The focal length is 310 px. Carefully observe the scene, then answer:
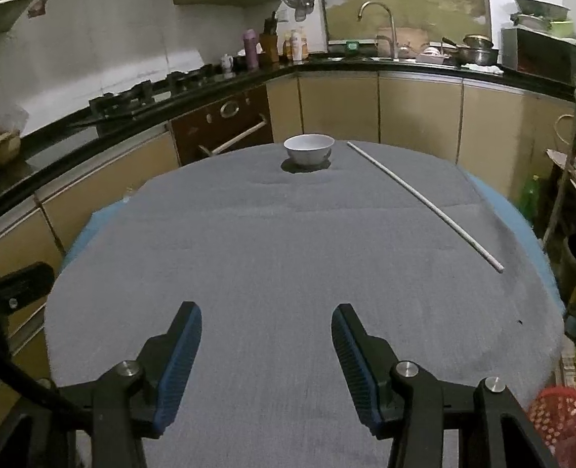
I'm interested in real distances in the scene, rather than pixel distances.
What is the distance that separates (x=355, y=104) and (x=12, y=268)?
1540 millimetres

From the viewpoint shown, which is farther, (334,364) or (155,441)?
(334,364)

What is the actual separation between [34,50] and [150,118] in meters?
0.679

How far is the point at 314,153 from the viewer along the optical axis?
26.03 inches

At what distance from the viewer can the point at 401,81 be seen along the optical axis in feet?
4.275

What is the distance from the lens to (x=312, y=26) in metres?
1.761

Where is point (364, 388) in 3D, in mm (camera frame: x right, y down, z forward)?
(23, 44, 79)

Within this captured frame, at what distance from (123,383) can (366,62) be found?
1584 mm

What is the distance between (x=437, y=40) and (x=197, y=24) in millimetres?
1481

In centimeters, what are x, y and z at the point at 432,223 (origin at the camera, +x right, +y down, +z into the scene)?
(24.4, -1.7, 48.6)

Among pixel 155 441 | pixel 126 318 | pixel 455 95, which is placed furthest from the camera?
pixel 455 95

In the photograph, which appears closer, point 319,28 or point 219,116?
point 219,116

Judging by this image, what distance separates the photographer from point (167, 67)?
1.363 meters

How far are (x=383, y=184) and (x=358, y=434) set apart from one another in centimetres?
48.6

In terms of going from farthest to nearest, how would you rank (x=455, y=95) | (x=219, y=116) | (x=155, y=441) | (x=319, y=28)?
(x=319, y=28)
(x=455, y=95)
(x=219, y=116)
(x=155, y=441)

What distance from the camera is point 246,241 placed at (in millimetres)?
493

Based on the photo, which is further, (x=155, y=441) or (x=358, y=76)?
(x=358, y=76)

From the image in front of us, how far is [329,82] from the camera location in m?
1.454

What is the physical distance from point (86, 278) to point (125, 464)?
0.496m

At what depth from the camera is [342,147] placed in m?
0.807

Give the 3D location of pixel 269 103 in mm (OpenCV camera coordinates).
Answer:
(-77, -586, 1316)

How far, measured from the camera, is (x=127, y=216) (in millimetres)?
600

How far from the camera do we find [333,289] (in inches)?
15.32
